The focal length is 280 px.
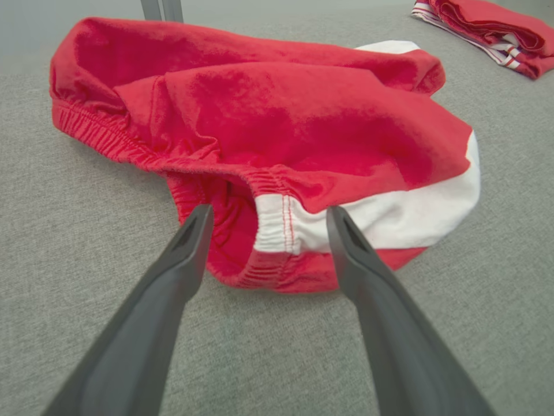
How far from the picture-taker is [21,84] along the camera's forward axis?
0.223 metres

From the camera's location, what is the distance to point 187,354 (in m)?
0.129

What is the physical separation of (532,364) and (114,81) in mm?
282

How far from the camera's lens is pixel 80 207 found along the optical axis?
0.520 feet

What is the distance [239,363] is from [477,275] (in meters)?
0.146

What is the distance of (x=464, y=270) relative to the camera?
6.78 inches

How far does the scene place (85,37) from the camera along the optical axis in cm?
14.1

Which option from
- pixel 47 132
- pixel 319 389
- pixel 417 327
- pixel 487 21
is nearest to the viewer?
pixel 417 327

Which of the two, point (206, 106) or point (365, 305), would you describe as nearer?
point (365, 305)

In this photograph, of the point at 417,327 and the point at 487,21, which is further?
the point at 487,21

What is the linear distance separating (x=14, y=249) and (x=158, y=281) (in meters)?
0.133

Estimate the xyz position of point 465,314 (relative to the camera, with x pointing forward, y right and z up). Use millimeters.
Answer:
(160, 104, -59)

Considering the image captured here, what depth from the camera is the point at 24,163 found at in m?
0.172

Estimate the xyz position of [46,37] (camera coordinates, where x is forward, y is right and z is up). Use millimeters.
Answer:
(490, -446, 331)

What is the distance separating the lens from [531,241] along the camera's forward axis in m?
0.192

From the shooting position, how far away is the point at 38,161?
174 millimetres

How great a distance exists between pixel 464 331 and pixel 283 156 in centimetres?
13.6

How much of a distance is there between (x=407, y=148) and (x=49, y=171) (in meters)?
0.215

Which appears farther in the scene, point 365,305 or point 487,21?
point 487,21

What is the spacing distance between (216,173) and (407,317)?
0.088m

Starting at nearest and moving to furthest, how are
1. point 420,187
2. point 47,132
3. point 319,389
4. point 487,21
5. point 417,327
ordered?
1. point 417,327
2. point 319,389
3. point 420,187
4. point 47,132
5. point 487,21

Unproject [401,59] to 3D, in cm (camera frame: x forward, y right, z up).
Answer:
(18.2, 8.1, 9.7)

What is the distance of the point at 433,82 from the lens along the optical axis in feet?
0.684
